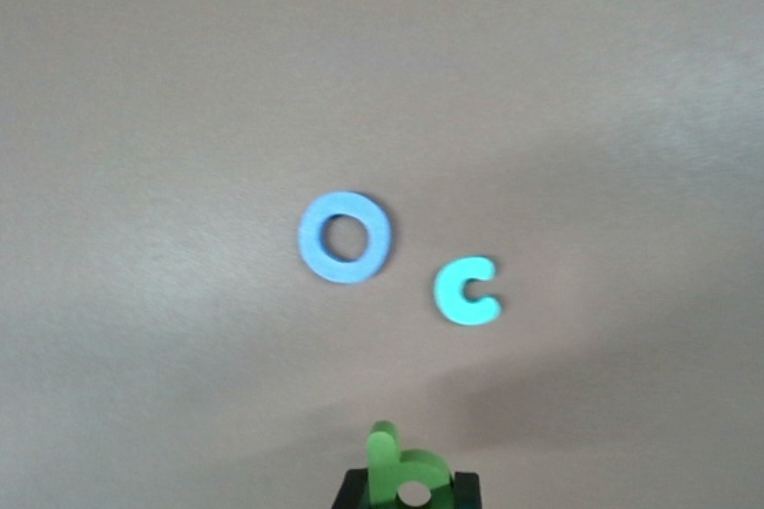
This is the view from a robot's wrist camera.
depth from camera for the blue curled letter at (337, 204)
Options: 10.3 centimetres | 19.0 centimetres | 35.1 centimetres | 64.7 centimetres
19.0 centimetres
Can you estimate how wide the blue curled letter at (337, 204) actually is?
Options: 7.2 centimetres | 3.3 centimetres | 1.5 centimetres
3.3 centimetres
